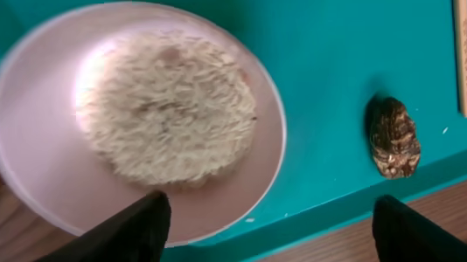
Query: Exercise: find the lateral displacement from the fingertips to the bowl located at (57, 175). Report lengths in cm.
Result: Roughly 10.3 centimeters left for the bowl located at (57, 175).
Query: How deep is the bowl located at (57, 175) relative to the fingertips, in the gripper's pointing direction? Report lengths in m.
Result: About 0.036 meters.
